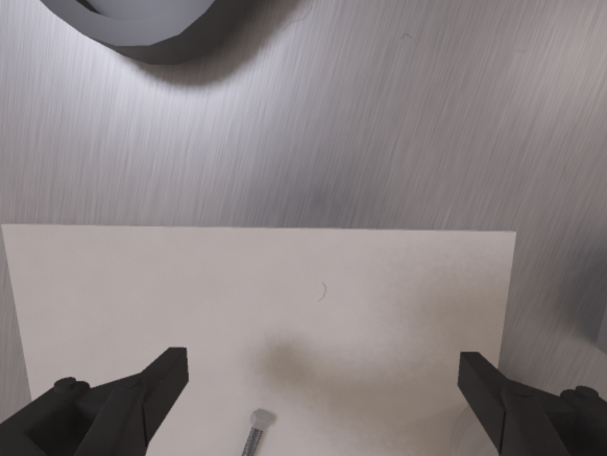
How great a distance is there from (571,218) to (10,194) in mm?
252

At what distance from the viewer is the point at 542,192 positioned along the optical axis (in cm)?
17.2

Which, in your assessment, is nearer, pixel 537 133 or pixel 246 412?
pixel 537 133

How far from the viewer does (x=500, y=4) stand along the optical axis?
16.0 centimetres

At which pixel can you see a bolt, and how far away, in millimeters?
(255, 435), 188 millimeters

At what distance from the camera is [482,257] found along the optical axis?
0.175 meters

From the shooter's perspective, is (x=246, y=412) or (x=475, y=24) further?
(x=246, y=412)

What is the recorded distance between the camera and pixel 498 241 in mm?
174

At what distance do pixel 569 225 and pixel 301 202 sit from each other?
0.402 feet

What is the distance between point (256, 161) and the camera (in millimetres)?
174

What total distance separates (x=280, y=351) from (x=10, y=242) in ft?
0.434

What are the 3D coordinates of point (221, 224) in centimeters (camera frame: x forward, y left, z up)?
(17.9, 3.7, 0.1)

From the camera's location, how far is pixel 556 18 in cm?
16.0

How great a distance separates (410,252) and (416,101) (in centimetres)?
6.5

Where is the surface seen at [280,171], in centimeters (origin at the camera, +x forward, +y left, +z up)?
(17.4, 1.0, 2.5)

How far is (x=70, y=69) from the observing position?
0.169m

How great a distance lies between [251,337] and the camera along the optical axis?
0.610ft
